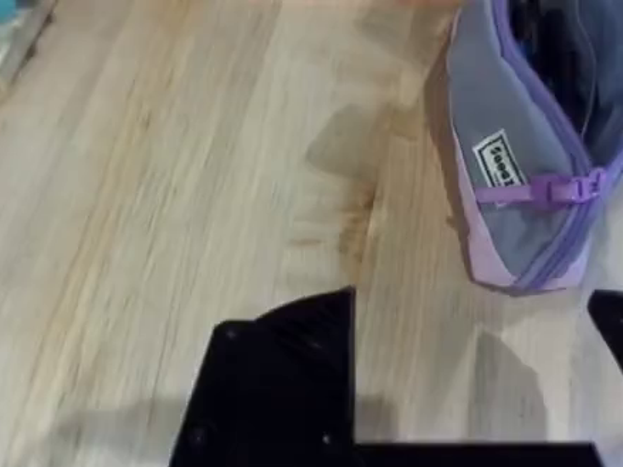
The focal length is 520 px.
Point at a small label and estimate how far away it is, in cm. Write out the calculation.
Pixel: (501, 172)
Edge pixels: (487, 137), (508, 185)
Span in the image = √((508 - 487)² + (185 - 137)²) = 52 px
Real span ≈ 3.0 cm
Depth = focal length × real span / span in the image = 520 × 3.0 / 52 = 30.0 cm
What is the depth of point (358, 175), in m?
0.328
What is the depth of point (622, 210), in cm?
35.1
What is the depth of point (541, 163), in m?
0.264
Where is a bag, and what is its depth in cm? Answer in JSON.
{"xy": [555, 163], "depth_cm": 25.8}
